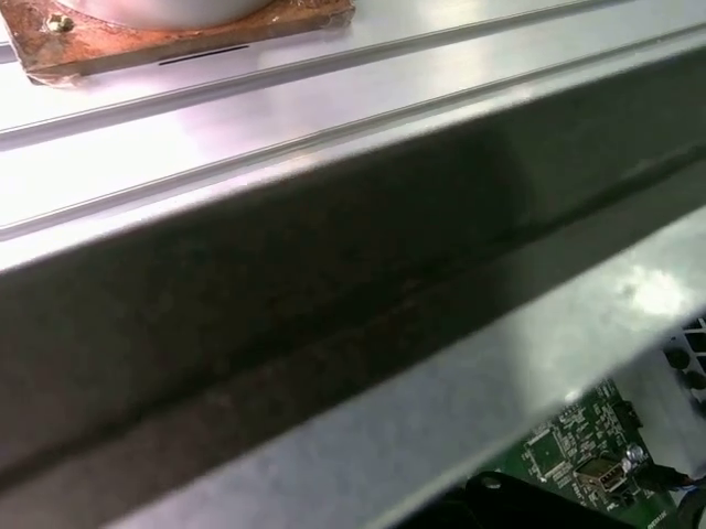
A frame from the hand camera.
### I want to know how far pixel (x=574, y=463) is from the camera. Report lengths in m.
about 0.191 m

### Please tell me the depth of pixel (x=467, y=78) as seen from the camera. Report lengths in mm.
about 247 mm

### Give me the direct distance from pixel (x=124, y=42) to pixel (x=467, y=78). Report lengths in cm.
about 17.5 cm

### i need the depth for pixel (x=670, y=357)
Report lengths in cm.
about 23.7 cm

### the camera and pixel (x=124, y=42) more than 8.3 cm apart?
yes

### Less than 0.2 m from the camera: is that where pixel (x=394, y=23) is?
no

